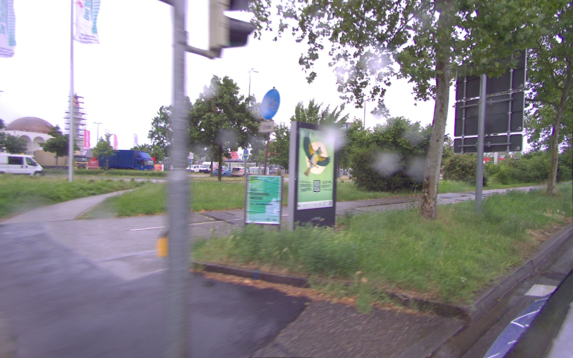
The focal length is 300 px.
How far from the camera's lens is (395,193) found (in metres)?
17.6

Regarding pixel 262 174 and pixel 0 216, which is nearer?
pixel 262 174

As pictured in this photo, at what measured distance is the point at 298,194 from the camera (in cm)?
636

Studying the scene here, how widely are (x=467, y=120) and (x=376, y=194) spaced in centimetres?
665

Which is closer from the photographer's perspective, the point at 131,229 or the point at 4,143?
the point at 131,229

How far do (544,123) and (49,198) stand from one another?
35250 mm

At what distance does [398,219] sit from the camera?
20.8 feet

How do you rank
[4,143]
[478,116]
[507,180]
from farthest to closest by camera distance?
[4,143] → [507,180] → [478,116]

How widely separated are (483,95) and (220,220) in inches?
346

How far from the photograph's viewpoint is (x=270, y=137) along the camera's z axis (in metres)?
5.70

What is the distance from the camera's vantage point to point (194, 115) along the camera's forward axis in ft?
60.6

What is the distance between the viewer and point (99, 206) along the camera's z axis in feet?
30.1

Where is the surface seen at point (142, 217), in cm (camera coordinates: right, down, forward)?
(-376, 110, 796)

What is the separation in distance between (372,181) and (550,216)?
9.99m

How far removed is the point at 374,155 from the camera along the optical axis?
18413 mm

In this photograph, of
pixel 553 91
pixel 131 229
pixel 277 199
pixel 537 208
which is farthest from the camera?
pixel 553 91

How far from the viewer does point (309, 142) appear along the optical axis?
6.52 metres

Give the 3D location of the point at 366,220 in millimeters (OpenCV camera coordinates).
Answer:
(1904, 967, 6704)

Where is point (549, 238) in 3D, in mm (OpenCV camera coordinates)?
(5710, 1304, 6344)

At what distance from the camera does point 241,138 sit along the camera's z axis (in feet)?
61.3

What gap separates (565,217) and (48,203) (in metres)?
16.1

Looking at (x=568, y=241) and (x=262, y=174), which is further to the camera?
(x=568, y=241)

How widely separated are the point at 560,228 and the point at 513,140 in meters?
2.64
